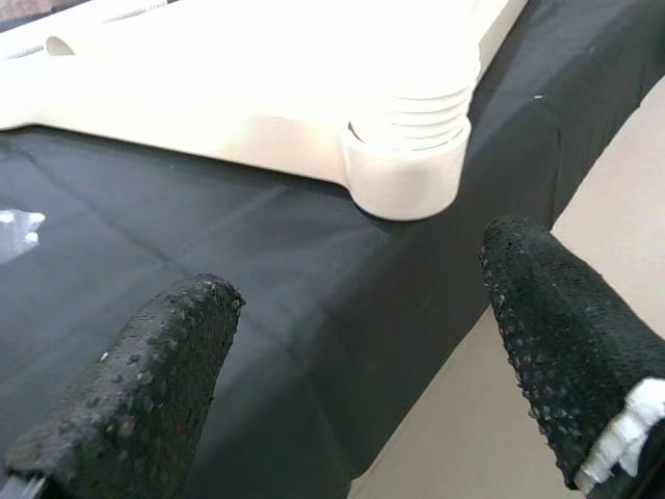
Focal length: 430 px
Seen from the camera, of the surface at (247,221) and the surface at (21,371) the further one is the surface at (247,221).
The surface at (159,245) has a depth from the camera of 21.3 centimetres.
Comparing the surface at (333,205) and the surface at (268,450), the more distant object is the surface at (333,205).
